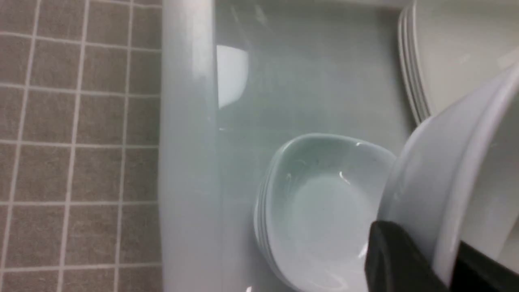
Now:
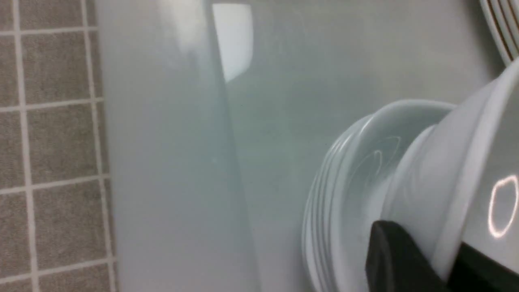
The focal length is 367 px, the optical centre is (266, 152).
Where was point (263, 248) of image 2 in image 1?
[226, 214]
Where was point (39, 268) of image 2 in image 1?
[71, 200]
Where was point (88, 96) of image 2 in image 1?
[124, 92]
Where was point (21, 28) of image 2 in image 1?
[86, 40]
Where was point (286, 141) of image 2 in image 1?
[254, 144]
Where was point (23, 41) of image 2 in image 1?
[86, 49]
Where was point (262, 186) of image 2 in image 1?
[232, 172]
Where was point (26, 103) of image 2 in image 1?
[81, 89]
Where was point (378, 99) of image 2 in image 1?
[323, 127]
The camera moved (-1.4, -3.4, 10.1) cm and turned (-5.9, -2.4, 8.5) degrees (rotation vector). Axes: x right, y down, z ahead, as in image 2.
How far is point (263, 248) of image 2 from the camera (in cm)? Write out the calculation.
In image 1: (226, 214)
Lens distortion: small
Without the rotation = (226, 214) rotated by (5.9, 2.4, -8.5) degrees = (249, 180)
Disparity in y = 180 - 248 = -68 px
Pixels from centre = 180 - 152 = 28 px
Depth = (focal length * move down - pixels from centre * move ahead) / disparity = (367 * (-3.4) - 28 * 10.1) / (-68) = (-1247.8 - 282.8) / (-68) = -1530.6 / (-68) = 22.5 cm
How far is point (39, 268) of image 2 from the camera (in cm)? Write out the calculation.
In image 1: (71, 200)
Lens distortion: small
Without the rotation = (71, 200) rotated by (5.9, 2.4, -8.5) degrees = (99, 188)
Disparity in y = 188 - 268 = -80 px
Pixels from centre = 188 - 152 = 36 px
Depth = (focal length * move down - pixels from centre * move ahead) / disparity = (367 * (-3.4) - 36 * 10.1) / (-80) = (-1247.8 - 363.6) / (-80) = -1611.4 / (-80) = 20.1 cm
